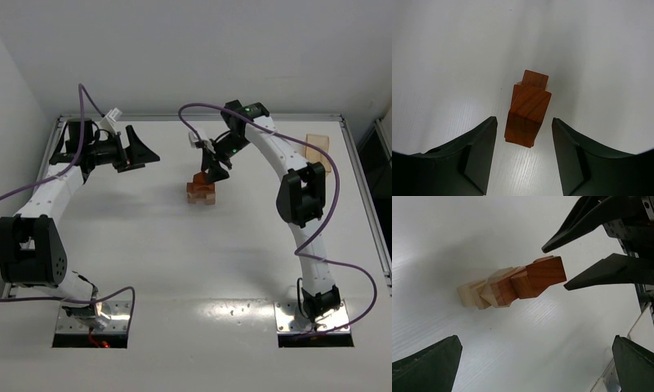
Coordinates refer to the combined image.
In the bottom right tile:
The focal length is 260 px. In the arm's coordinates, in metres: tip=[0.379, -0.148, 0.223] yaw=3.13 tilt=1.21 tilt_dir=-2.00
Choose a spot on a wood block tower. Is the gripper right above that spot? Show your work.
Wood block tower: at (510, 287)
Going straight down, the gripper lands at: (403, 347)
Error right in the picture ≈ 0.086 m
Error up in the picture ≈ 0.071 m
Picture right, in the arm's axes = (cos(yaw), sin(yaw)) = (cos(3.13), sin(3.13)) = (-1.000, 0.012)
Picture up, in the arm's axes = (-sin(yaw), cos(yaw)) = (-0.012, -1.000)
Move = error right × picture right + error up × picture up = 0.086 × (-1.000, 0.012) + 0.071 × (-0.012, -1.000) = (-0.087, -0.070) m
Goal = tip + move = (0.379, -0.148) + (-0.087, -0.070) = (0.292, -0.218) m
Distance to move = √((-0.087)² + (-0.070)²) = 0.112 m
Lined up (within 0.02 m)? 0.112 ≥ 0.02, so no
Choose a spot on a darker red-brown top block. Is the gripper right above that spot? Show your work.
Darker red-brown top block: at (543, 275)
Going straight down, the gripper lands at: (403, 347)
Error right in the picture ≈ 0.100 m
Error up in the picture ≈ 0.081 m
Picture right, in the arm's axes = (cos(yaw), sin(yaw)) = (cos(3.13), sin(3.13)) = (-1.000, 0.012)
Picture up, in the arm's axes = (-sin(yaw), cos(yaw)) = (-0.012, -1.000)
Move = error right × picture right + error up × picture up = 0.100 × (-1.000, 0.012) + 0.081 × (-0.012, -1.000) = (-0.101, -0.080) m
Goal = tip + move = (0.379, -0.148) + (-0.101, -0.080) = (0.278, -0.228) m
Distance to move = √((-0.101)² + (-0.080)²) = 0.129 m
Lined up (within 0.02 m)? 0.129 ≥ 0.02, so no
